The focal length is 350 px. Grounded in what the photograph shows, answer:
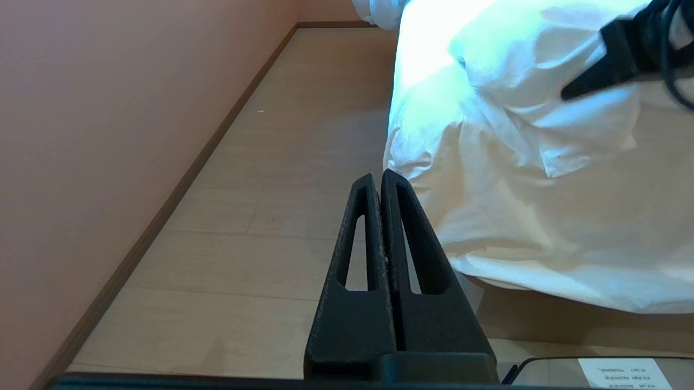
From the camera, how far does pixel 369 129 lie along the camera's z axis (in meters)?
1.329

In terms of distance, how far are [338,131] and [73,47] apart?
2.635ft

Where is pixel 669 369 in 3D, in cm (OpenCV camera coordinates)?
(41.1, 21.8, 45.3)

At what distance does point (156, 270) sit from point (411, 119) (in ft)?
2.576

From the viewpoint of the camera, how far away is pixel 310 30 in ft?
6.721

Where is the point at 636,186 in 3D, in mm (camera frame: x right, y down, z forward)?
(343, -17, 418)

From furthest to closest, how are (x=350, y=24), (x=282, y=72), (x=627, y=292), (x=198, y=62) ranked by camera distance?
(x=350, y=24) → (x=282, y=72) → (x=198, y=62) → (x=627, y=292)

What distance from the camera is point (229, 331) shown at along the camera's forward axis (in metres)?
0.795

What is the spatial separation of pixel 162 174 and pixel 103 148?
22.0cm

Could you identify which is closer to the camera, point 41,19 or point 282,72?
point 41,19

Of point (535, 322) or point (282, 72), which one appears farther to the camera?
point (282, 72)

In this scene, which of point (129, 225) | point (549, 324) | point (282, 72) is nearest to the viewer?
point (549, 324)

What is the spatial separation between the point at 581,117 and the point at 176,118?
1.031 meters

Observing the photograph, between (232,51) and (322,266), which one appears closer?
(322,266)

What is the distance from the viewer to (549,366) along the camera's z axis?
49.1 cm

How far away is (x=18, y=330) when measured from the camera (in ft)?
2.112

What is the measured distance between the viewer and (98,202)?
31.13 inches

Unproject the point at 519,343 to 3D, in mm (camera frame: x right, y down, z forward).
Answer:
(348, 294, 719)

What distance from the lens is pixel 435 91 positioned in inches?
17.18

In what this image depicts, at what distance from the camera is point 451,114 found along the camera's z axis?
1.349 ft

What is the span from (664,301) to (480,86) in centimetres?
38.1

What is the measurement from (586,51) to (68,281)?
3.146 feet

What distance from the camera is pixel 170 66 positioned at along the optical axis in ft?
3.316
